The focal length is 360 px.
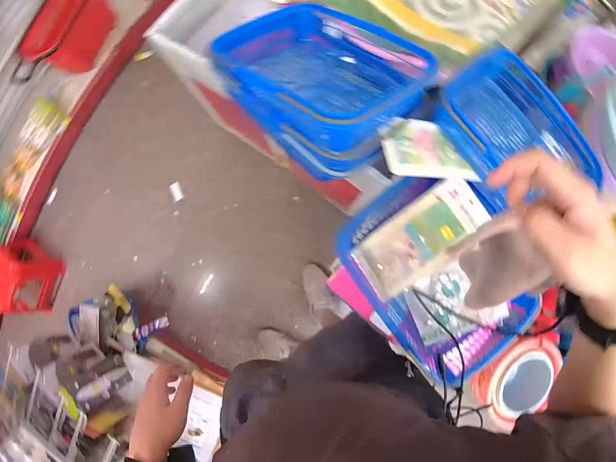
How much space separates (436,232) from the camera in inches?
22.72

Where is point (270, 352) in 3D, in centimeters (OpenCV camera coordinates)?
(-16.2, 51.5, 144.8)

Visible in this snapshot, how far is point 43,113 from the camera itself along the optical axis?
129.7 cm

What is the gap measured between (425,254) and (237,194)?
109.9 cm

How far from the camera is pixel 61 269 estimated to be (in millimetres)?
1520

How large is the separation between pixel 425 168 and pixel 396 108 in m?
0.122

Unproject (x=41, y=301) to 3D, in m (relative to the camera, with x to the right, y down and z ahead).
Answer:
(-1.441, 0.352, 1.501)

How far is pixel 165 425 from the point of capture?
1.242 feet

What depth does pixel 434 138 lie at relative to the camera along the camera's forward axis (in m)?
0.574

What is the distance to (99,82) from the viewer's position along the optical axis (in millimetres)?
1501

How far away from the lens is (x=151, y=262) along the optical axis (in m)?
1.534

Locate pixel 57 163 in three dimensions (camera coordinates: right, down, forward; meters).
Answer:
(-1.297, -0.374, 1.498)

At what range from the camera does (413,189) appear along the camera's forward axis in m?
0.668

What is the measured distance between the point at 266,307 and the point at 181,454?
746 millimetres

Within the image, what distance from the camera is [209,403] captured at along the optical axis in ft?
3.866

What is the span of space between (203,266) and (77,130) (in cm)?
101.6

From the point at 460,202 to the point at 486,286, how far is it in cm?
26.1
